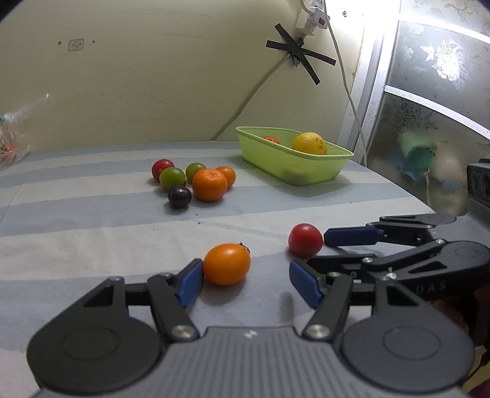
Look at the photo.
If a sensor reports each object's distance from the lens in meters, which reading would be higher, the red tomato located at (305, 241) or the yellow lemon located at (307, 143)?

the yellow lemon

Which would be the incorrect pick if the instruction was 'take the one on the left in this view', the red tomato located at (305, 241) or the orange tomato located at (227, 263)?

the red tomato

Suppose the robot picks up the orange tomato located at (227, 263), then the red tomato located at (305, 241). Which way does its hand move between the picks, right or left?

right

Someone says the orange tomato located at (227, 263) is farther from the camera than the yellow lemon located at (307, 143). Are they right?

no

